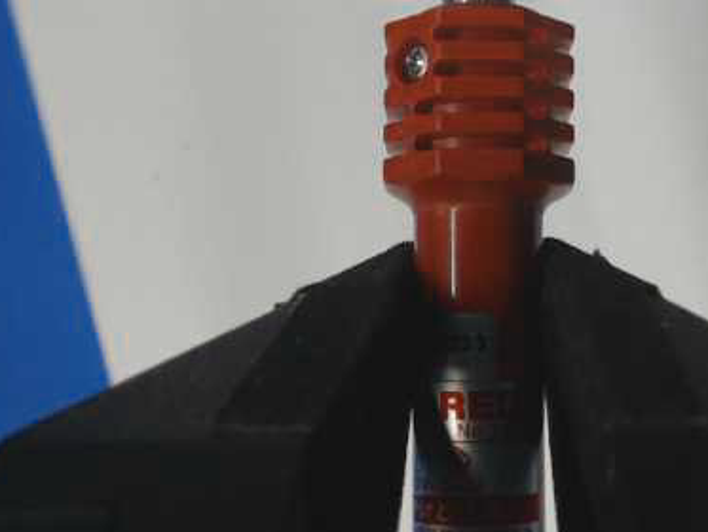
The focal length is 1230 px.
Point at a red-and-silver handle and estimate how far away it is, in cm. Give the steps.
Pixel: (479, 384)
Edges: (399, 197), (553, 197)
Size in pixels = 553 - 399 = 154 px
Actual size ~ 1.9 cm
Depth = focal length * actual size / size in pixels = 1230 * 1.9 / 154 = 15.2 cm
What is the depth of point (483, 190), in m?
0.149
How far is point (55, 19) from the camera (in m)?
0.247
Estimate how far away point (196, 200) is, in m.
0.245
